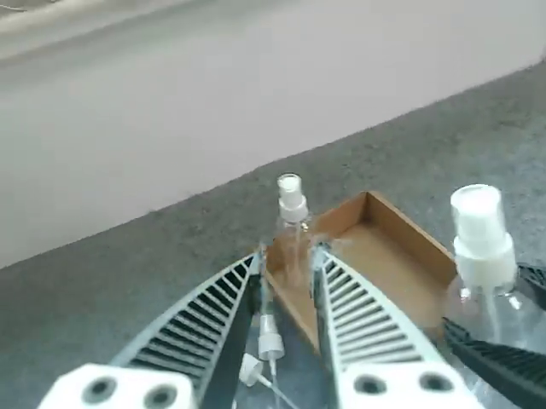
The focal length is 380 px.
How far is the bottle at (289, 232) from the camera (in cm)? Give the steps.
Actual span ≈ 3.2 cm
Endpoints: (277, 232), (311, 232)
Span in pixels = 311 - 277 = 34 px
Depth = focal length * actual span / span in pixels = 380 * 3.2 / 34 = 35.8 cm
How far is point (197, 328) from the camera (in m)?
0.098
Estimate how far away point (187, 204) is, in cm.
52.7
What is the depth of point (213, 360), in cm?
8.9
